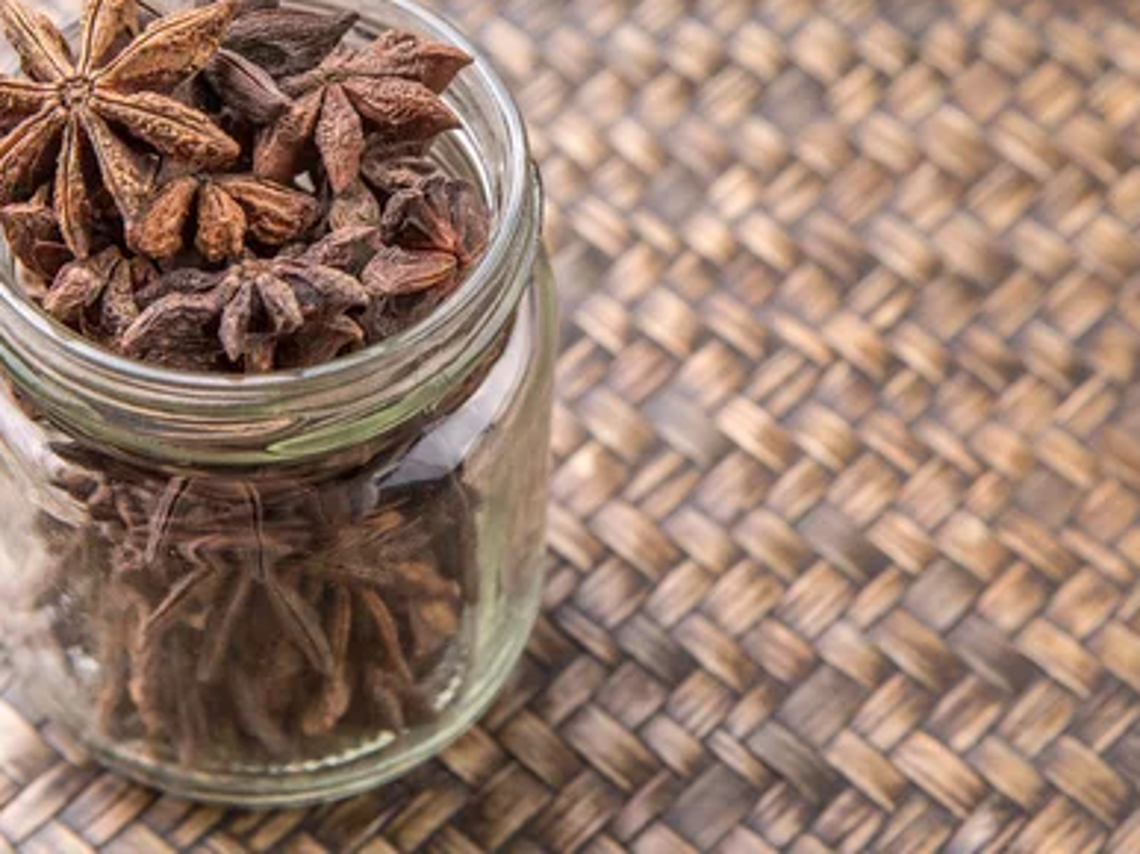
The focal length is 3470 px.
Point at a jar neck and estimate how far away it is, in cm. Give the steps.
Pixel: (301, 393)
Edge pixels: (36, 410), (531, 169)
Apparent size = √((531 − 36)² + (410 − 169)²) = 551 px
True size ≈ 4.8 cm
Depth = focal length × true size ÷ apparent size = 3470 × 4.8 ÷ 551 = 30.2 cm
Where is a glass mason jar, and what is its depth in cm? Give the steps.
Pixel: (272, 499)
Edge pixels: (107, 764), (519, 116)
Apparent size = √((519 − 107)² + (764 − 116)²) = 768 px
True size ≈ 7.3 cm
Depth = focal length × true size ÷ apparent size = 3470 × 7.3 ÷ 768 = 33.0 cm
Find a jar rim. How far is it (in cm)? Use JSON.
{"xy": [275, 384], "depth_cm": 29.7}
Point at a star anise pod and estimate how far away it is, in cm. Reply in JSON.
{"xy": [89, 107], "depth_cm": 30.8}
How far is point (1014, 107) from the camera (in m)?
0.404
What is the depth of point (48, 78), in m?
0.314
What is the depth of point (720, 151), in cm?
39.9
